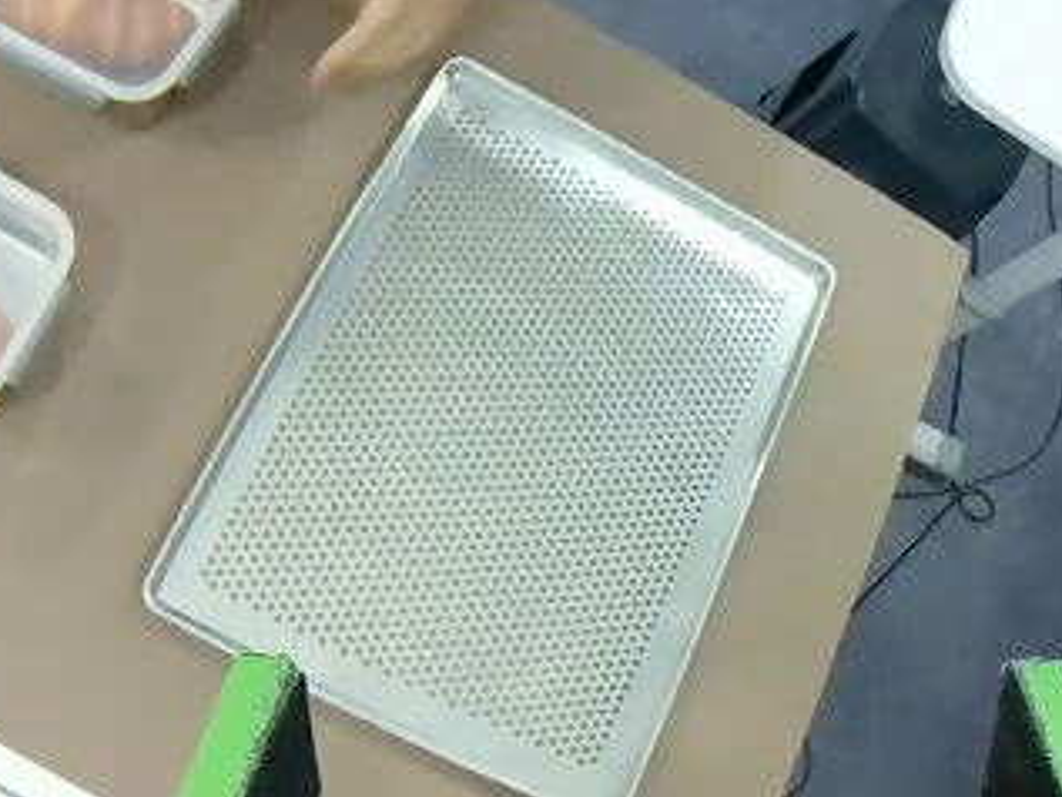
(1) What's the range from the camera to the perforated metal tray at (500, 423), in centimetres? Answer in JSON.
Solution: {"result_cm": 73.6}
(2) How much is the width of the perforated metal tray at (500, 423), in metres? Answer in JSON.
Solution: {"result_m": 0.308}
